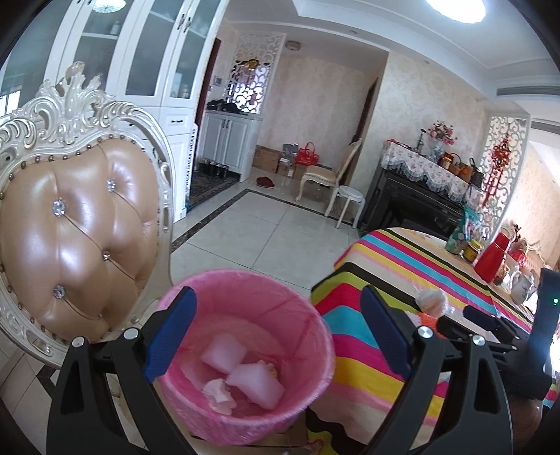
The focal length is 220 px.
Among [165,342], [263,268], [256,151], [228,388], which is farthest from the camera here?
[256,151]

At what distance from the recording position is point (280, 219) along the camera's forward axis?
237.8 cm

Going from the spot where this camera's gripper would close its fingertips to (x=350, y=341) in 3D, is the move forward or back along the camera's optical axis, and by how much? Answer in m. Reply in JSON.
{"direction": "forward", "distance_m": 0.182}

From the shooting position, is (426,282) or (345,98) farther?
(345,98)

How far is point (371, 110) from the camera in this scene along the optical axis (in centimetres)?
234.3

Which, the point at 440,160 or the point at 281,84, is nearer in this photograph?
the point at 440,160

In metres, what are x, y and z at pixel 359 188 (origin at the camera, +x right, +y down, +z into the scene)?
(1.062, -0.555, 2.699)

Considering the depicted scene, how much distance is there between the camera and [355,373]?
10.15 inches

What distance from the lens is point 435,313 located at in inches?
14.64

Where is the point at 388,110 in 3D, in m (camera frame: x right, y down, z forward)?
(1.381, -1.517, 2.175)

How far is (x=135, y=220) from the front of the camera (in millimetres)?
366

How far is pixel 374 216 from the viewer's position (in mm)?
2512

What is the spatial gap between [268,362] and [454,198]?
9.425ft

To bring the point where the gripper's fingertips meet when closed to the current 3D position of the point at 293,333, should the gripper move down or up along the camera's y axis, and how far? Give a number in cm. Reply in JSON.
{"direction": "down", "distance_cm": 13.7}

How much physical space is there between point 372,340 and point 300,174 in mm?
3760

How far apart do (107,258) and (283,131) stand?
4.091m

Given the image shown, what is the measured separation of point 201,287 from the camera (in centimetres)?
30.8

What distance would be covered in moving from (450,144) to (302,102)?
270.0 cm

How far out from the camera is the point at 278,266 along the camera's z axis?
1668mm

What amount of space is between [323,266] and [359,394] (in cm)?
159.5

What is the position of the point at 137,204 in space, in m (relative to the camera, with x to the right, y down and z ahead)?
(-0.291, -0.053, 0.374)

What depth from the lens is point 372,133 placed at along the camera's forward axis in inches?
92.90

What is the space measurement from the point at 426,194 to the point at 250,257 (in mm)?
2142

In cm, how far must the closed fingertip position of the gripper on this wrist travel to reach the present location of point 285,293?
21.4

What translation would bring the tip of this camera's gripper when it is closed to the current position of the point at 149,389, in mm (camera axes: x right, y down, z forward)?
(-39, 14, -88)

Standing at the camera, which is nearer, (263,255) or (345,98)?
(263,255)

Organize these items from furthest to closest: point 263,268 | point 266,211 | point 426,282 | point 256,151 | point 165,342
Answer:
point 256,151 > point 266,211 > point 263,268 > point 426,282 > point 165,342
